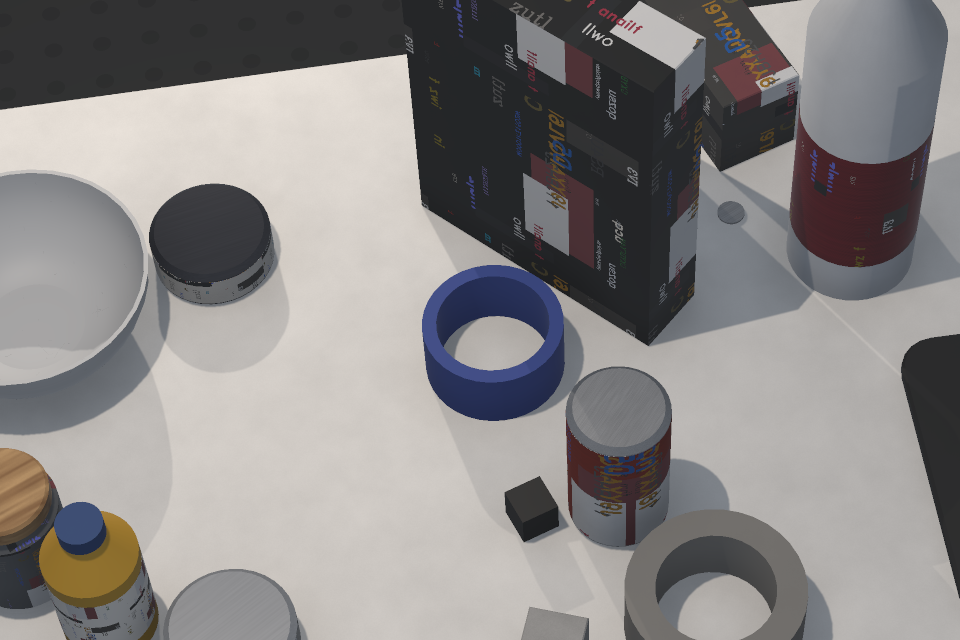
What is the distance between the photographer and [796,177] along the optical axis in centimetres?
176.4

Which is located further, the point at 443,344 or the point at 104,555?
the point at 443,344

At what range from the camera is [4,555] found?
1648 millimetres

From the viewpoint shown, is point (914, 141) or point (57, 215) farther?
point (57, 215)

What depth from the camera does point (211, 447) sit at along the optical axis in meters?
1.777

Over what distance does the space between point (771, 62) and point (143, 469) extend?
51.9cm

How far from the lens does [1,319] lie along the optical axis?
1.838m

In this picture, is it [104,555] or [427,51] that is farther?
[427,51]

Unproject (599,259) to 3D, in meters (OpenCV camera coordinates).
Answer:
(0.080, -0.041, 1.767)

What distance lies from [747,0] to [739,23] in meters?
1.094

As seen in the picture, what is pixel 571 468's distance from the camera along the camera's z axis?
1.673m

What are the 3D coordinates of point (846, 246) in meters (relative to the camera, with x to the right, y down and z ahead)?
(0.246, -0.049, 1.771)

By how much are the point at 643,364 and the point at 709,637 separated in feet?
0.694

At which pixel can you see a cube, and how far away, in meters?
(531, 509), 1.710 meters

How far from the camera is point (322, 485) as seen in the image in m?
1.757

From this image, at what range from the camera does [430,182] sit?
1.849 metres

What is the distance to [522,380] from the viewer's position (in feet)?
5.726

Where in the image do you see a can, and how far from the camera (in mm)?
[618, 455], 1623 mm

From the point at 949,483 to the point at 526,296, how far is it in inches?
12.18
